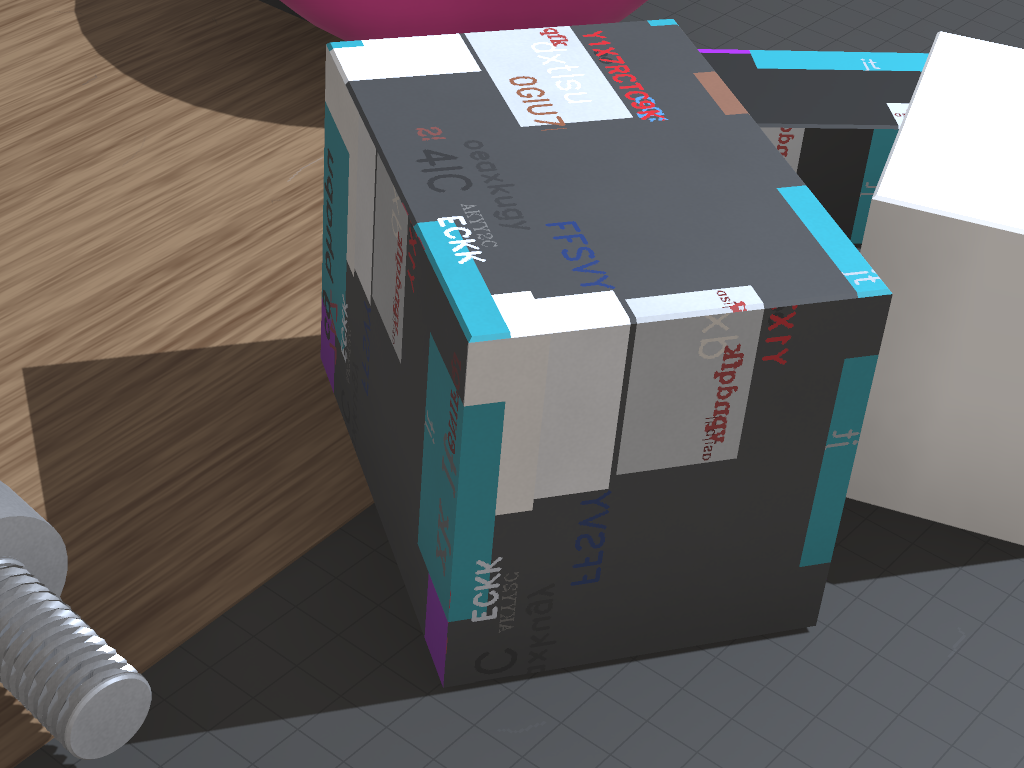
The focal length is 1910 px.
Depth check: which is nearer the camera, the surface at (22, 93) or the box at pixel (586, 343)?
The box at pixel (586, 343)

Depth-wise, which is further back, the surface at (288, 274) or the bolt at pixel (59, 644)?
The surface at (288, 274)

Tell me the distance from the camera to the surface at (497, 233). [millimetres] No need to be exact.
376 millimetres

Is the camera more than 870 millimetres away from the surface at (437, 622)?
No

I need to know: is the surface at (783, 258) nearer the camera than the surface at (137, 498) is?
Yes

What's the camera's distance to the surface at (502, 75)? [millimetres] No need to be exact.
430 millimetres

